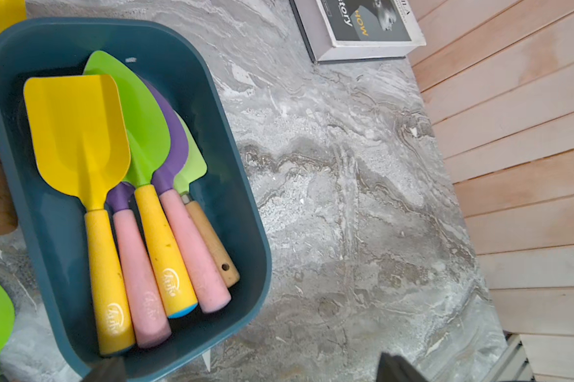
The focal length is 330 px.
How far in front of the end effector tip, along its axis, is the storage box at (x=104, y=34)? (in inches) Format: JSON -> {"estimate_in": 9.0}
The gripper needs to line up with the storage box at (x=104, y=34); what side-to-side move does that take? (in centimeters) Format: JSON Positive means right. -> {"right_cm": -11.8}
